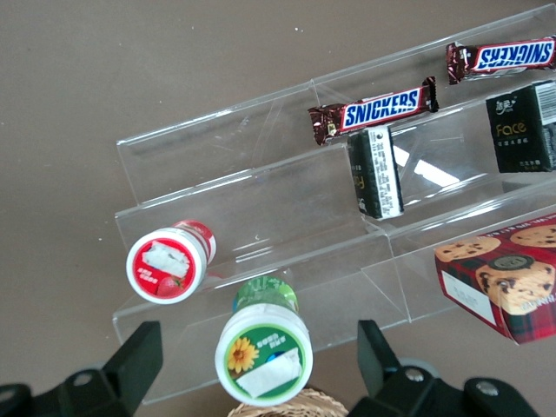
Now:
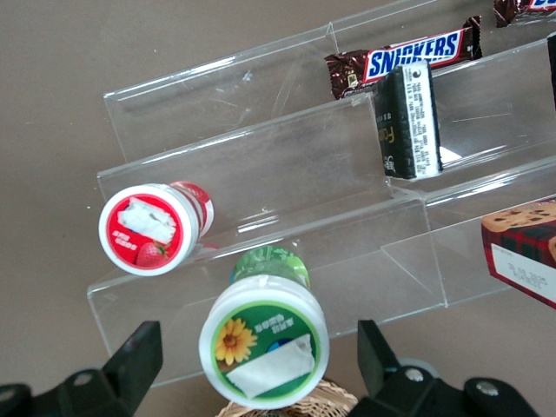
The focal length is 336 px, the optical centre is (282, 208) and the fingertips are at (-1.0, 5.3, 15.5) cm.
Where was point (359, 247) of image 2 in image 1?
[337, 275]
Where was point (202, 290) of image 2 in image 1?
[210, 313]
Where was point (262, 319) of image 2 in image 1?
[262, 337]
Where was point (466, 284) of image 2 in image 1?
[425, 303]
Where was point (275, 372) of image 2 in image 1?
[273, 377]
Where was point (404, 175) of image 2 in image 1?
[373, 215]
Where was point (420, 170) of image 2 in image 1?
[385, 211]
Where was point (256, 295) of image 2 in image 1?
[257, 320]
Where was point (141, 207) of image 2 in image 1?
[161, 248]
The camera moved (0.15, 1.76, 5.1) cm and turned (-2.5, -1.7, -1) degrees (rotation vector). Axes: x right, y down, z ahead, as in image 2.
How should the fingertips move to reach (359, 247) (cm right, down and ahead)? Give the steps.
Same point in image 1: (337, 275)
Lens distortion: small
Corrected for the turn = (337, 275) rotated by (2.5, 1.7, 1) degrees = (346, 261)
Shift in y = 261 − 247 = 14 px
Pixels from centre = 261 − 208 = 53 px
Depth = (focal length × move down − pixels from centre × move ahead) / shift = (336 × 1.76 − 53 × 5.1) / 14 = (591.36 − 270.3) / 14 = 321.06 / 14 = 22.9 cm
Right of the camera = (x − centre x) × depth / focal length = (359 − 282) × 22.9 / 336 = 5.2 cm
Down from the camera = (y − centre y) × depth / focal length = (247 − 208) × 22.9 / 336 = 2.7 cm
Offset = (right, down, depth) − fingertips = (5.2, 2.7, 22.9) − (-1.0, 5.3, 15.5) = (6.2, -2.6, 7.4) cm
Would closing now pinch that exact spot? no
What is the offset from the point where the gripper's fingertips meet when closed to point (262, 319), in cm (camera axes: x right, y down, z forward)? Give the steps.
Same point in image 1: (262, 337)
Lens distortion: small
Corrected for the turn = (262, 337) rotated by (2.5, 1.7, 1) degrees = (270, 320)
Shift in x = 270 − 262 = 8 px, too small to triangulate
Depth by eye ≈ 13.4 cm
Right of the camera = (x − centre x) × depth / focal length = (262 − 282) × 13.4 / 336 = -0.8 cm
Down from the camera = (y − centre y) × depth / focal length = (319 − 208) × 13.4 / 336 = 4.4 cm
Offset = (right, down, depth) − fingertips = (-0.8, 4.4, 13.4) − (-1.0, 5.3, 15.5) = (0.2, -0.9, -2.1) cm
Would closing now pinch that exact spot? maybe
